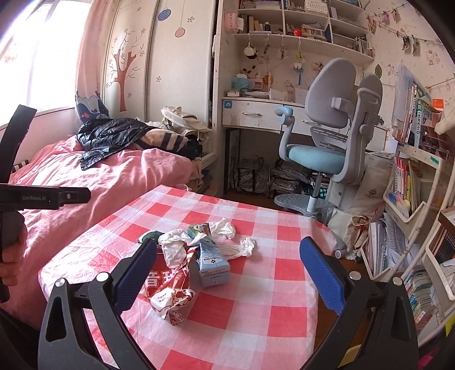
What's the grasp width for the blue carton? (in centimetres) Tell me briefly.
About 4.0 cm, judging by the image.
